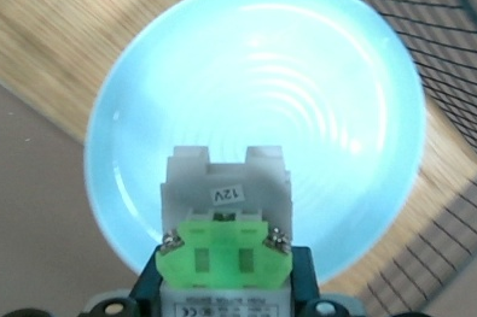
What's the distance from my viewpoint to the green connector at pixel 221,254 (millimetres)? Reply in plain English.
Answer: The green connector at pixel 221,254 lies at roughly 130 mm from the camera.
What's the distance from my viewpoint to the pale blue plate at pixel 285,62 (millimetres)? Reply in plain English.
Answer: The pale blue plate at pixel 285,62 lies at roughly 245 mm from the camera.
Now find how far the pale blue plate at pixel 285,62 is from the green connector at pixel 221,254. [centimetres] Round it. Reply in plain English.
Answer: From the green connector at pixel 221,254 to the pale blue plate at pixel 285,62 it is 13 cm.
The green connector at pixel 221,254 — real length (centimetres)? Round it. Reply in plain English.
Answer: Judging from the image, the green connector at pixel 221,254 is about 4 cm long.
